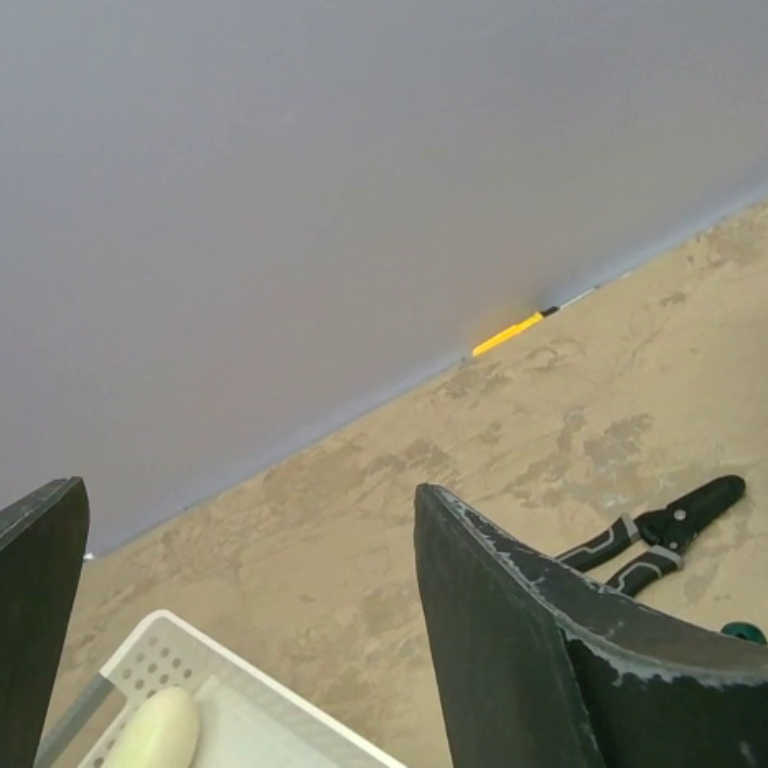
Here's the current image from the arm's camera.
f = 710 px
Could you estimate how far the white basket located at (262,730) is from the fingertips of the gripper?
437 millimeters
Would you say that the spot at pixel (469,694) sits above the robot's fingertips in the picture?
no
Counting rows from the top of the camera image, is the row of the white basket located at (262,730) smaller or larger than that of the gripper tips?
larger
